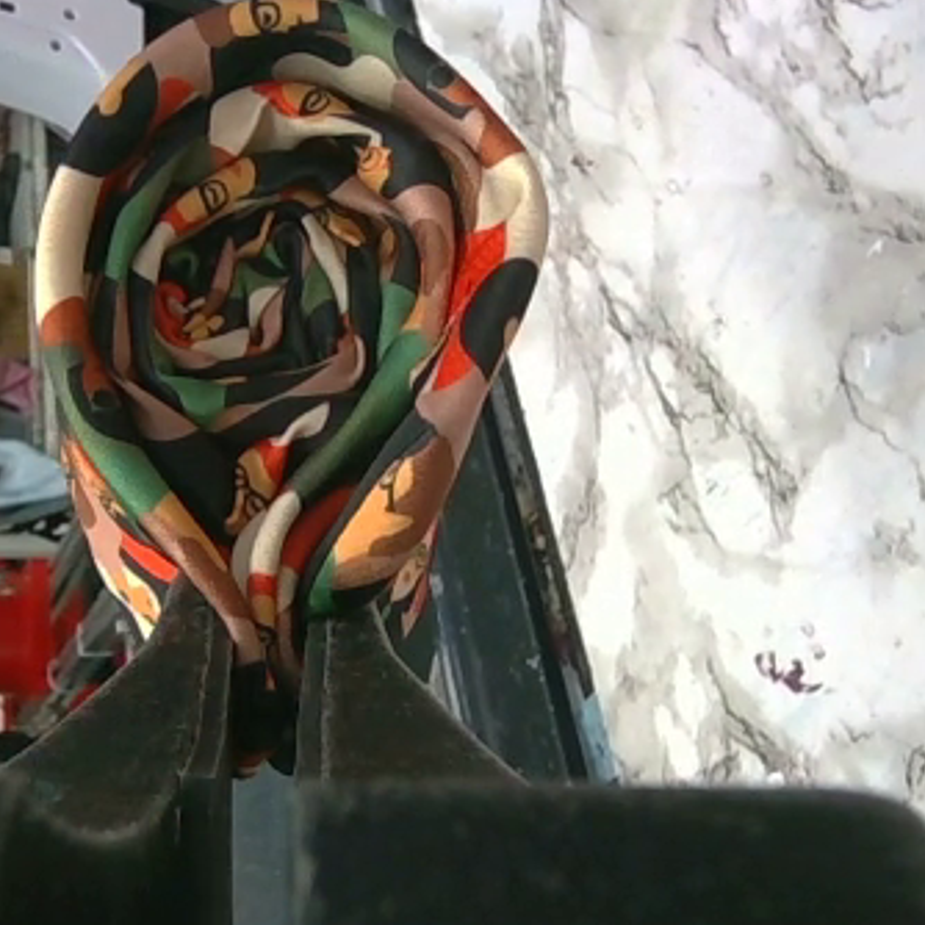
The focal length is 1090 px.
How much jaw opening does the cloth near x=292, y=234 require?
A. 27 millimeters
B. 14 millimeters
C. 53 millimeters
C. 53 millimeters
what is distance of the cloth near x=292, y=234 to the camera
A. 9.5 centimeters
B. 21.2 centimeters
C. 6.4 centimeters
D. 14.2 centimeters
D. 14.2 centimeters
